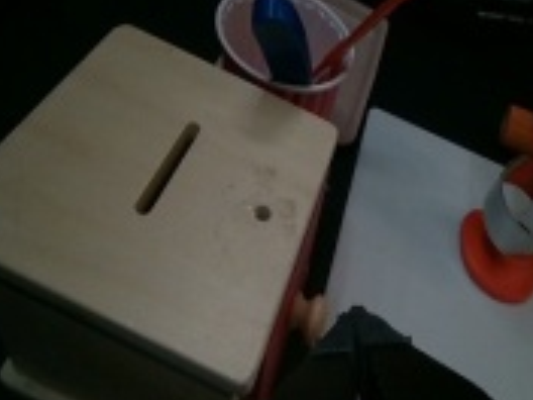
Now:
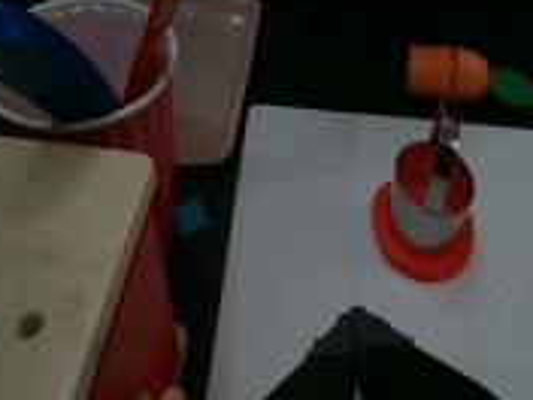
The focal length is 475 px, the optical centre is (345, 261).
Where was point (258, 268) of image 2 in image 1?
[366, 239]
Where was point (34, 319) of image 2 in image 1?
[265, 210]
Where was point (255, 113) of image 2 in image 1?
[375, 115]
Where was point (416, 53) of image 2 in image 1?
[515, 111]
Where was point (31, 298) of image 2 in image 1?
[262, 196]
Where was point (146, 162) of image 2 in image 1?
[333, 130]
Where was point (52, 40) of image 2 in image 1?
[298, 27]
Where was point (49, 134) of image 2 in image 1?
[266, 86]
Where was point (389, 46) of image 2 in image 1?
[490, 97]
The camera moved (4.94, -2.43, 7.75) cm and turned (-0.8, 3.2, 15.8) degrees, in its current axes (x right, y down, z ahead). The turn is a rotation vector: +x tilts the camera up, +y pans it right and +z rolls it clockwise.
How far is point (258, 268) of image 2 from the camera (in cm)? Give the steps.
In image 1: (366, 239)
Lens distortion: small
With the camera's turn undone = (366, 239) rotated by (0.8, -3.2, -15.8) degrees = (332, 231)
Shift in x = 332 - 258 = 74 px
Pixels from centre = 332 - 345 = -13 px
Depth = (focal length × move right - pixels from centre × move ahead) / shift = (475 × 4.94 - (-13) × 7.75) / 74 = (2346.5 - (-100.75)) / 74 = 2447.25 / 74 = 33.1 cm
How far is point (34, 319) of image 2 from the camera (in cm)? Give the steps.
In image 1: (265, 210)
Lens distortion: small, but non-square pixels can throw off triangulation
Estimated depth ≈ 16.5 cm
